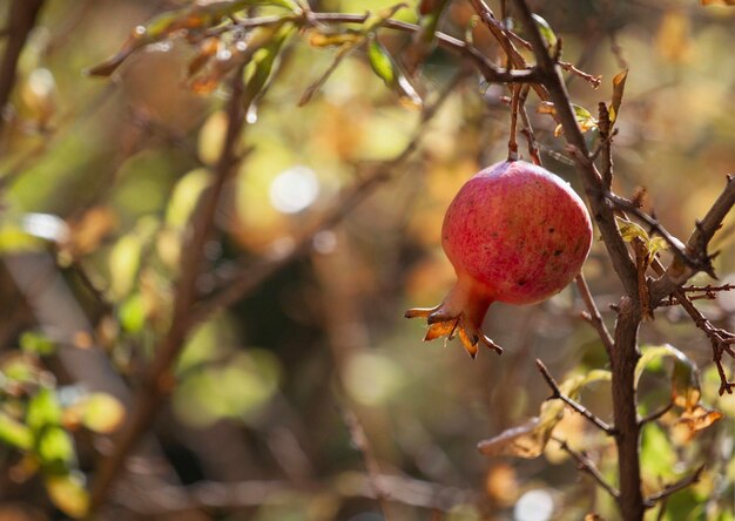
Lengthwise, the pomegranate calyx tips at (453, 329) comes in at around 4.4 centimeters.
Measured across, the pomegranate at (507, 248) comes to 5.8 centimeters.
The overall length of the green leaf at (263, 68) works out to 4.6 centimeters.
The estimate for the length of the pomegranate at (507, 248) is 8.6 centimeters.
At full length, the curled dry leaf at (540, 424) measures close to 6.9 centimeters.
